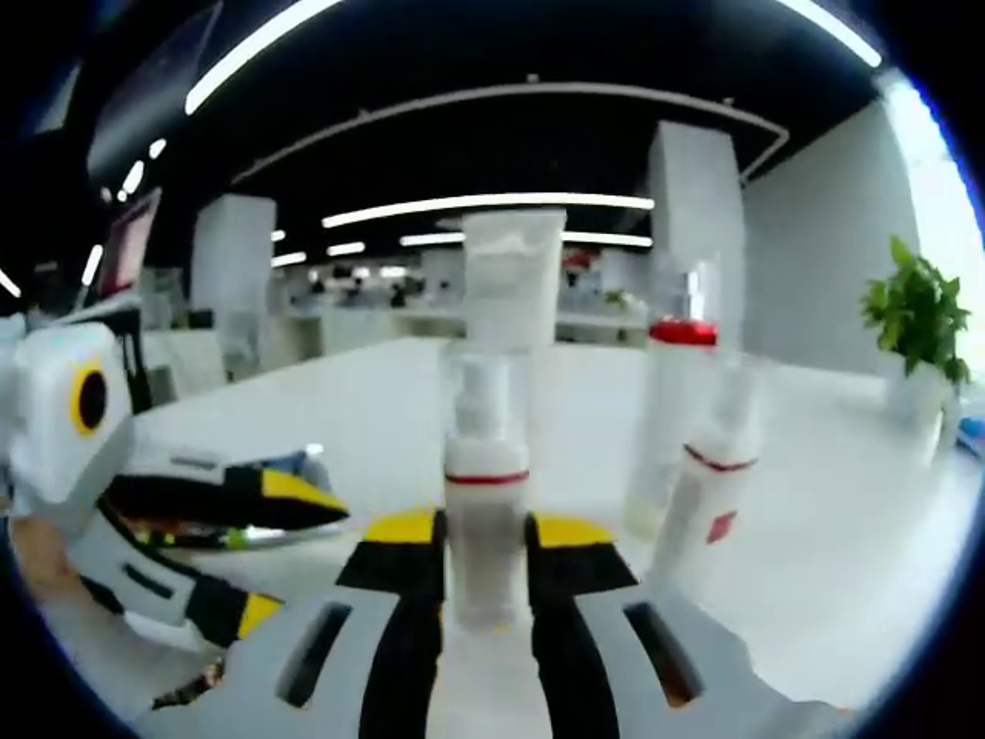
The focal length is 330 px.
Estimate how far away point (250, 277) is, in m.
3.153
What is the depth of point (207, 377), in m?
1.510
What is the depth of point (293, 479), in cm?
15.1
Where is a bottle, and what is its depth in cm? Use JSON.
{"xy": [487, 461], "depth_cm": 10.3}
